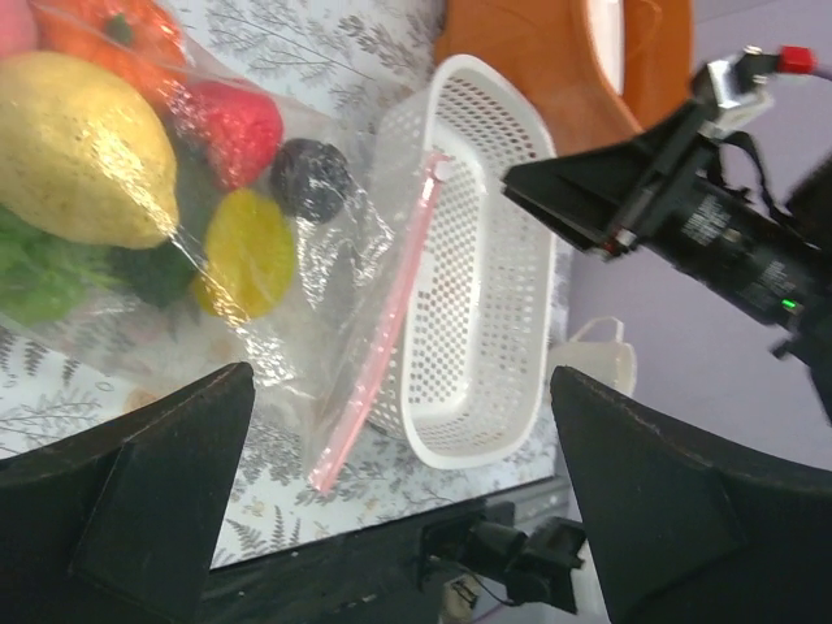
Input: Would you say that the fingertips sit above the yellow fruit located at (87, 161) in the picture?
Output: No.
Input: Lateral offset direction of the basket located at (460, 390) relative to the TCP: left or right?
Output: Right.
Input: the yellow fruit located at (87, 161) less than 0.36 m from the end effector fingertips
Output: Yes.
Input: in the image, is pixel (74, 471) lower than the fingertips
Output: Yes.
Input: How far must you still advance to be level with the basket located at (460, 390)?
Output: 8.9 in.
